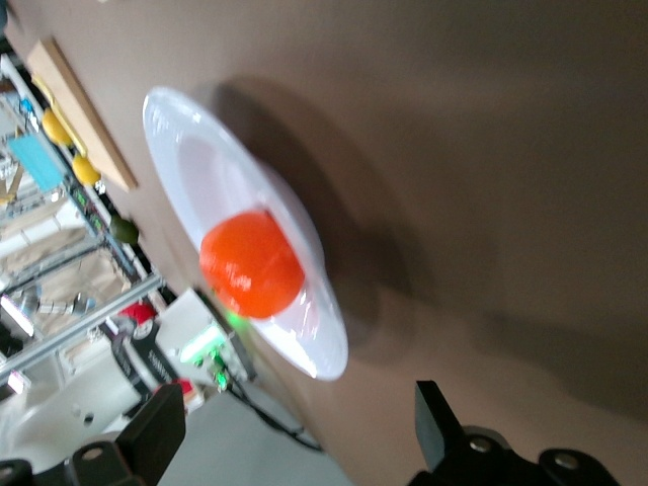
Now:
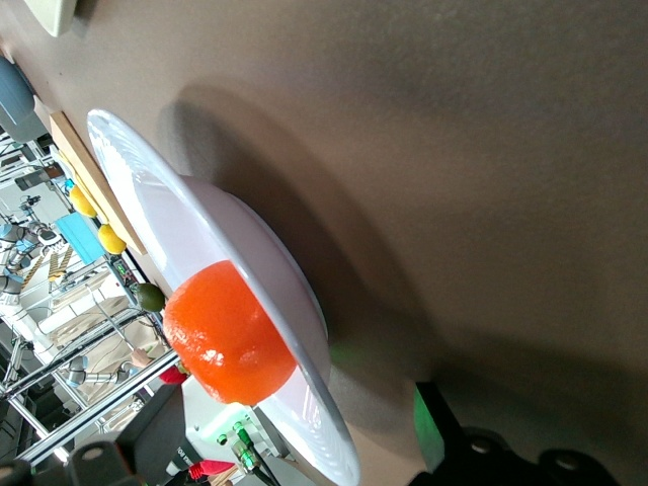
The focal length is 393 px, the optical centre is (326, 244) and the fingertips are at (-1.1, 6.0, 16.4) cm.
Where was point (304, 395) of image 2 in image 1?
[304, 313]
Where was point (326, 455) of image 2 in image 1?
[317, 356]
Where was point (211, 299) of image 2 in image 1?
[245, 237]
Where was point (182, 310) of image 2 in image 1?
[220, 245]
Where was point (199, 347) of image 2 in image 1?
[233, 275]
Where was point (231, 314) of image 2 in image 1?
[260, 250]
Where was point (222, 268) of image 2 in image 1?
[255, 214]
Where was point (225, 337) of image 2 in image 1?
[254, 267]
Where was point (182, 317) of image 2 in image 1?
[220, 250]
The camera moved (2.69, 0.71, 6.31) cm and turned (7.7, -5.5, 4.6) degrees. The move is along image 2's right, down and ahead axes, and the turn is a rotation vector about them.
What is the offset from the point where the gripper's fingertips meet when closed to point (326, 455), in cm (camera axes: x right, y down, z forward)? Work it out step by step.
Same point in image 1: (317, 356)
Lens distortion: small
Corrected for the turn = (317, 356) rotated by (-7.7, 5.5, -4.6) degrees = (367, 415)
Parallax in x = 367 - 326 = 41 px
Pixels from centre = 367 - 326 = 41 px
Depth = (focal length * move right - pixels from centre * move ahead) / parallax = (393 * 2.69 - 41 * 6.31) / 41 = (1057.17 - 258.71) / 41 = 798.46 / 41 = 19.5 cm
Right of the camera = (x - centre x) * depth / focal length = (326 - 326) * 19.5 / 393 = 0.0 cm
Down from the camera = (y - centre y) * depth / focal length = (455 - 244) * 19.5 / 393 = 10.5 cm
From the fingertips = (right, down, depth) - fingertips = (0.0, 10.5, 19.5) - (-1.1, 6.0, 16.4) = (1.1, 4.5, 3.1) cm
Between the fingers? no
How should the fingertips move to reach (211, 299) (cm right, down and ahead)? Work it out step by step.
Same point in image 1: (245, 237)
Lens distortion: small
Corrected for the turn = (245, 237) rotated by (-7.7, 5.5, -4.6) degrees = (285, 295)
Parallax in x = 285 - 211 = 74 px
Pixels from centre = 285 - 326 = -41 px
Depth = (focal length * move right - pixels from centre * move ahead) / parallax = (393 * 2.69 - (-41) * 6.31) / 74 = (1057.17 - (-258.71)) / 74 = 1315.88 / 74 = 17.8 cm
Right of the camera = (x - centre x) * depth / focal length = (211 - 326) * 17.8 / 393 = -5.2 cm
Down from the camera = (y - centre y) * depth / focal length = (299 - 244) * 17.8 / 393 = 2.5 cm
From the fingertips = (right, down, depth) - fingertips = (-5.2, 2.5, 17.8) - (-1.1, 6.0, 16.4) = (-4.1, -3.5, 1.4) cm
Between the fingers? no
